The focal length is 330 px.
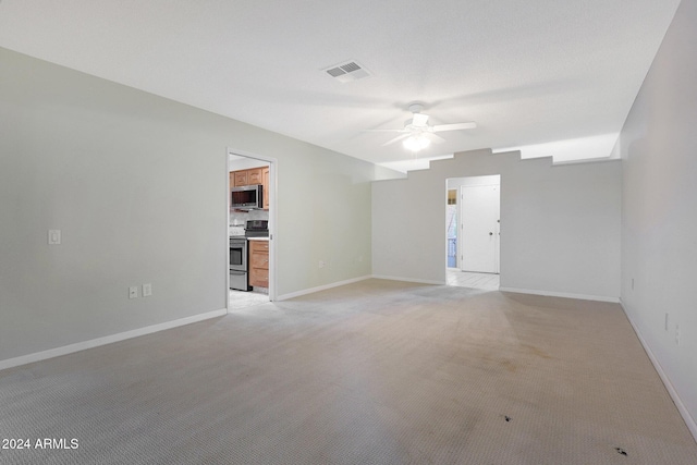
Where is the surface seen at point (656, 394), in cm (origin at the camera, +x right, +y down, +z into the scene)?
(201, 106, 212)

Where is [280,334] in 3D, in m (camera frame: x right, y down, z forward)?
(-0.70, 1.05, 3.32)

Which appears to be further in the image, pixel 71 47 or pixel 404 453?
pixel 71 47

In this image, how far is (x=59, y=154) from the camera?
2.77 metres

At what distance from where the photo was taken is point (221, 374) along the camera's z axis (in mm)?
2441

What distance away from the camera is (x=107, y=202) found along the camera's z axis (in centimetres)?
304

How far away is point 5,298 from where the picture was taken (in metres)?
2.50

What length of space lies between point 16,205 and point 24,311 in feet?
2.78

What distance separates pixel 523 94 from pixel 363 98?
5.49 ft

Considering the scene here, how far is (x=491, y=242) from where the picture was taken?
25.7ft

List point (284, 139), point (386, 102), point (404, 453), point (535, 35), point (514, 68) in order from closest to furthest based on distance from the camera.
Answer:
point (404, 453) → point (535, 35) → point (514, 68) → point (386, 102) → point (284, 139)

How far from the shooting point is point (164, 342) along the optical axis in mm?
3078

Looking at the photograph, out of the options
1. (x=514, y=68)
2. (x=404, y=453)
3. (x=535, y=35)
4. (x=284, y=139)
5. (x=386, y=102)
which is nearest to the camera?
(x=404, y=453)

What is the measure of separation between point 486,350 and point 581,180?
3563 mm

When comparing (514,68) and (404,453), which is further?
(514,68)

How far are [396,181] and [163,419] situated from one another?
5694 millimetres

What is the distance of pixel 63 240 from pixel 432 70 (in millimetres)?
3522

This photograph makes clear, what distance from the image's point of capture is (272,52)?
2590 millimetres

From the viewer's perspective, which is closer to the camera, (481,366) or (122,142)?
(481,366)

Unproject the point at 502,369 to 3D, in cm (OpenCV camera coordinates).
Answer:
(118, 105, 250)

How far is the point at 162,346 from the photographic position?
9.74 ft

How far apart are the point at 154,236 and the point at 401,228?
4.54 meters

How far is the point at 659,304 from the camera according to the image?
249cm
